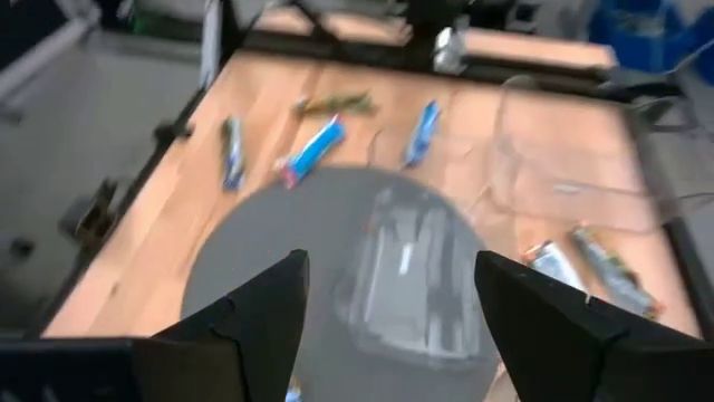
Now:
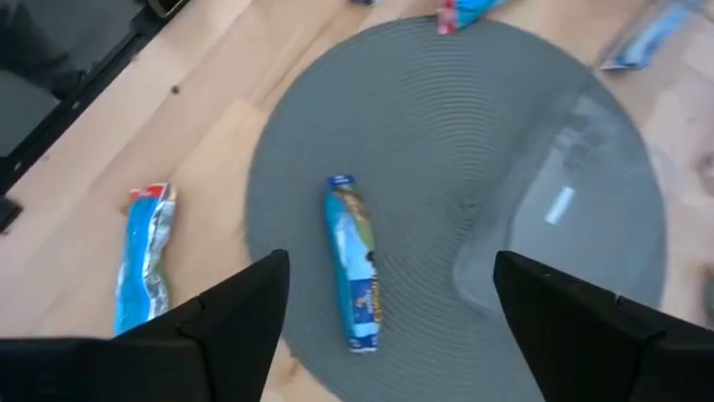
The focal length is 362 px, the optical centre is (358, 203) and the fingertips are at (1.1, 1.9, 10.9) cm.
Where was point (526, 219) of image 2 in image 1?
[382, 279]
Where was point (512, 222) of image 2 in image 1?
[371, 285]
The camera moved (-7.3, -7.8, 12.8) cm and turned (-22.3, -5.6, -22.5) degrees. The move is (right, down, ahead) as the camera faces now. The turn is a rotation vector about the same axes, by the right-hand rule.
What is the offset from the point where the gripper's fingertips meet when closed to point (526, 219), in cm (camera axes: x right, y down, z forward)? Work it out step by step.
In image 1: (382, 279)
Lens distortion: small
With the camera's turn undone = (382, 279) rotated by (22.3, 5.6, 22.5) degrees = (414, 150)
Parallax in x = 414 - 526 = -112 px
Pixels from centre = 414 - 358 = 56 px
Depth = (focal length * move right - pixels from centre * move ahead) / parallax = (362 * (-7.3) - 56 * 12.8) / (-112) = (-2642.6 - 716.8) / (-112) = -3359.4 / (-112) = 30.0 cm
Right of the camera = (x - centre x) * depth / focal length = (526 - 358) * 30.0 / 362 = 13.9 cm
Down from the camera = (y - centre y) * depth / focal length = (219 - 203) * 30.0 / 362 = 1.3 cm
Offset = (right, down, depth) - fingertips = (13.9, 1.3, 30.0) - (1.1, 1.9, 10.9) = (12.8, -0.6, 19.1) cm
Is that point where the fingertips would close? no
